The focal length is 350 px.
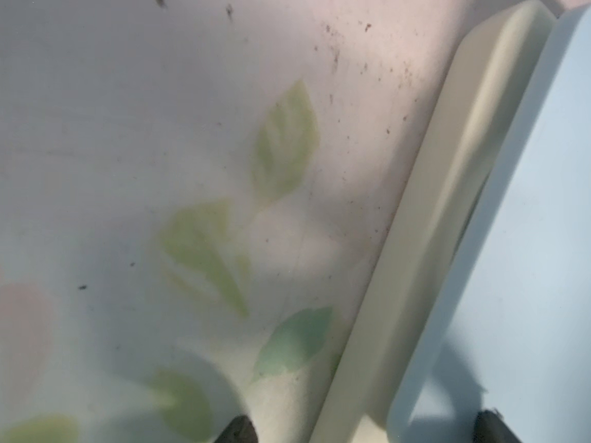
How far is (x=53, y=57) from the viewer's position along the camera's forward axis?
0.079m

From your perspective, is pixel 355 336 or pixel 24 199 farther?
pixel 355 336

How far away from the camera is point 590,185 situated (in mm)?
84

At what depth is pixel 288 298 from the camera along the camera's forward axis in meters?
0.100

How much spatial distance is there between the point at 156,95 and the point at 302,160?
3.5 centimetres

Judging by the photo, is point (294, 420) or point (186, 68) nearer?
point (186, 68)

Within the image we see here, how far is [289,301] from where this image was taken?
100 mm

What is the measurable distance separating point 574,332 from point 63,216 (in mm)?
137

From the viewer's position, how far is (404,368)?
0.299ft

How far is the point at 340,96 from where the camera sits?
94mm

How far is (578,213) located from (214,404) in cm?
11.4

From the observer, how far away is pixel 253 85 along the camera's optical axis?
88 millimetres

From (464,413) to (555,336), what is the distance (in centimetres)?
3.6

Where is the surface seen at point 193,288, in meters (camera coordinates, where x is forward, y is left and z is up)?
(0.093, 0.024, -0.016)

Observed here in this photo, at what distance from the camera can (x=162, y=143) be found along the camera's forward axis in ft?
0.283

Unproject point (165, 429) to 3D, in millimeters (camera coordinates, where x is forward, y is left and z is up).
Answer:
(98, 32, -50)

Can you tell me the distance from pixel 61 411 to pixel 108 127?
6.1 centimetres

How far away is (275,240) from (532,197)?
69 millimetres

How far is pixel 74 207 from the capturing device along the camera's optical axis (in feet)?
0.278

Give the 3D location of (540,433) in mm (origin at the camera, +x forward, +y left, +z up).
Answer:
(94, -76, -62)

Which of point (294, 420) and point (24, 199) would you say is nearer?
point (24, 199)
